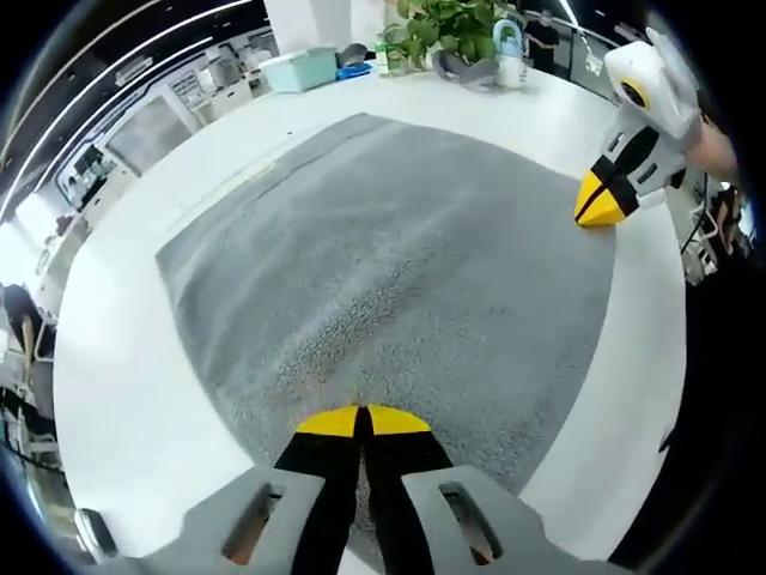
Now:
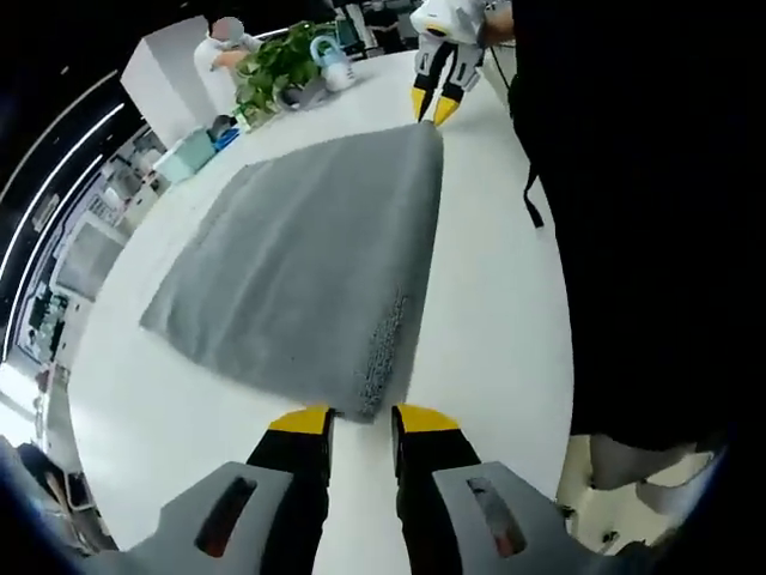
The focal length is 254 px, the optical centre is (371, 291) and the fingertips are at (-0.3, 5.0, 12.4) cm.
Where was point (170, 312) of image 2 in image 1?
[193, 276]
